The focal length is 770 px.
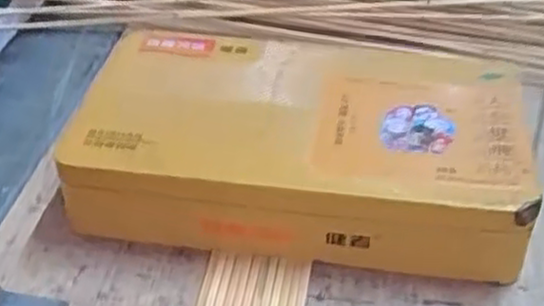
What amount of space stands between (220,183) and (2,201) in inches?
4.20

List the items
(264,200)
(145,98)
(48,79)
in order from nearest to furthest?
(264,200) < (145,98) < (48,79)

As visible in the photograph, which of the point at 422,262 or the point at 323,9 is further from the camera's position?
the point at 323,9

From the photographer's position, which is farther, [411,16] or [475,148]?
[411,16]

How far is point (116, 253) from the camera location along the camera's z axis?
0.309 m

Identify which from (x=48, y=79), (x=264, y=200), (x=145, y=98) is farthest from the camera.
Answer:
(x=48, y=79)

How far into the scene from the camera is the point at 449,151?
0.296 meters

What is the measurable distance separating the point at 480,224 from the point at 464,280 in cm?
2.9

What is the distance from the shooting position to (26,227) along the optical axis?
12.64 inches

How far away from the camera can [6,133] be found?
36.9cm

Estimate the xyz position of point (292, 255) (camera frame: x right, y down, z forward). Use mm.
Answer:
(8, 40, 301)

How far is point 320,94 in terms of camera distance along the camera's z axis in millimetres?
328

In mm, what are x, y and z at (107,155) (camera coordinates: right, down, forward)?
(-63, 1, 297)

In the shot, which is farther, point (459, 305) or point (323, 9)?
point (323, 9)

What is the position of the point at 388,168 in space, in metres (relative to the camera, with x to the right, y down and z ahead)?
(0.045, 0.006, 0.292)

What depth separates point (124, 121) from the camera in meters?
0.311

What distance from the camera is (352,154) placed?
0.299 metres

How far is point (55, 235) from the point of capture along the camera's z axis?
1.041 ft

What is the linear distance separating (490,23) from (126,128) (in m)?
0.226

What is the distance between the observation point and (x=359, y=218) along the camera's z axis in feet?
0.928

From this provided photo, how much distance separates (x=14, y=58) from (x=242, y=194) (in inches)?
7.79

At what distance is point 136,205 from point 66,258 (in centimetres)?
3.8

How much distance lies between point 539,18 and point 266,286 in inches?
9.46
